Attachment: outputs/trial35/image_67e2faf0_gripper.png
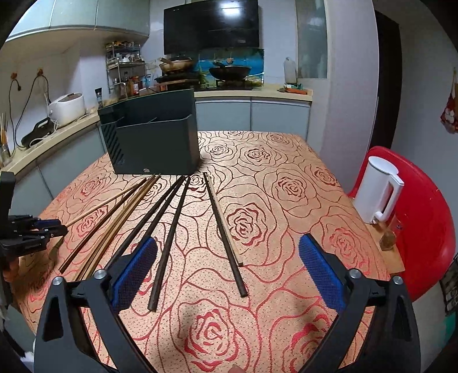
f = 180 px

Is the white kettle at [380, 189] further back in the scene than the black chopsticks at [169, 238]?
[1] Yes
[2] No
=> 1
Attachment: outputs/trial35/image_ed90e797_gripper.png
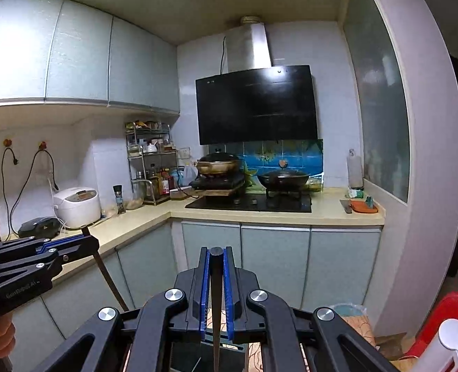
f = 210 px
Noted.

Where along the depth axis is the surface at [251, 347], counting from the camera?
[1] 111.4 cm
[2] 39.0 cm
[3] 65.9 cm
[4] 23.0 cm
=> 2
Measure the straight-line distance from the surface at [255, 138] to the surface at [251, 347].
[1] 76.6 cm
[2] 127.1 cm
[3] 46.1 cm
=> 2
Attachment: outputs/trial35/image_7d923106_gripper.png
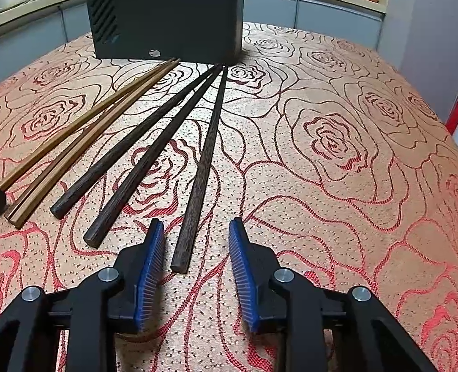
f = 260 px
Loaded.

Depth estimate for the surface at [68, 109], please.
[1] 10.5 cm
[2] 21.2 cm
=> 2
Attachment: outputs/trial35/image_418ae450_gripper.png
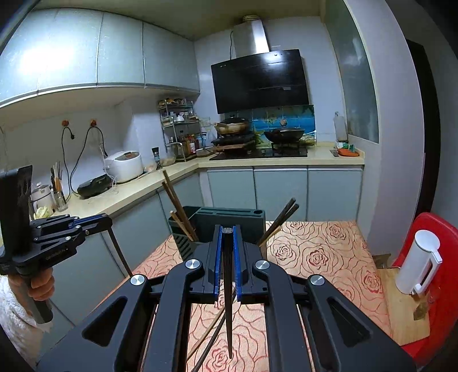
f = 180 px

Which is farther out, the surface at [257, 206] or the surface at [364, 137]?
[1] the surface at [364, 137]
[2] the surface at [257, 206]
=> 2
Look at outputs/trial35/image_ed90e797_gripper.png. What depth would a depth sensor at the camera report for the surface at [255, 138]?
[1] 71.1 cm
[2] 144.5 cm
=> 2
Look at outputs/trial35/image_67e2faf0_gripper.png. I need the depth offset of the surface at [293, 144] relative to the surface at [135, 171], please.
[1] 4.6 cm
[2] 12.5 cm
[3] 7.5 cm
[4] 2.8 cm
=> 2
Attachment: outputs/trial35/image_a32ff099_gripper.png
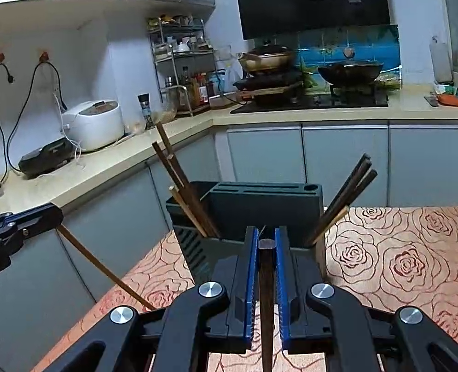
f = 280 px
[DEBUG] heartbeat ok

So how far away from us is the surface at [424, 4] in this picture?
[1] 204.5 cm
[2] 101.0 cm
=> 2
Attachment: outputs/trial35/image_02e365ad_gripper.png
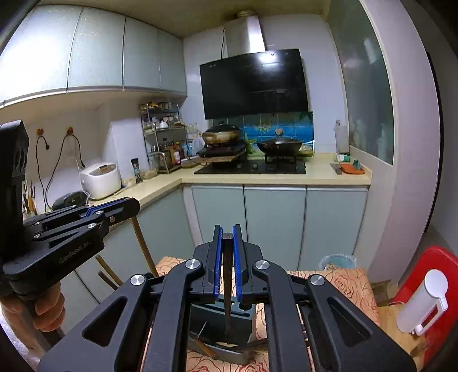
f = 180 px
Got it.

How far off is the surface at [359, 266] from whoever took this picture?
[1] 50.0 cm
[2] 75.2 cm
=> 2
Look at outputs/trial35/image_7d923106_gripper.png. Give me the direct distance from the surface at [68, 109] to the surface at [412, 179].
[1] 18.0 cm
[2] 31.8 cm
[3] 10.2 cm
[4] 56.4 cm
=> 2
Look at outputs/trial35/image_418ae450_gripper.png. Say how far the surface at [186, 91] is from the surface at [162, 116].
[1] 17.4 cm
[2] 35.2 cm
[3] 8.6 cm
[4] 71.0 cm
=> 2
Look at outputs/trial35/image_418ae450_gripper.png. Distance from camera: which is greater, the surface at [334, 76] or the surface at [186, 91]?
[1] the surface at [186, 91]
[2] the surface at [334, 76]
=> 1
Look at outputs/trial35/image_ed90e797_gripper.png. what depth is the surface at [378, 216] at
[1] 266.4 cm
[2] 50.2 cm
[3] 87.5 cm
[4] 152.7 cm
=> 3
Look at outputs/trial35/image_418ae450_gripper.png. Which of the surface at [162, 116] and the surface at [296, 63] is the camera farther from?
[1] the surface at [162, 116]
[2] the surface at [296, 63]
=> 1
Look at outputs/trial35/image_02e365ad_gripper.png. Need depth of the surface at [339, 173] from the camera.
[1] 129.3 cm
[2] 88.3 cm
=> 2
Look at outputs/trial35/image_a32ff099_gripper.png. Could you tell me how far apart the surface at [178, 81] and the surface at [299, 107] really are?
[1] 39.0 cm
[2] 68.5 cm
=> 2
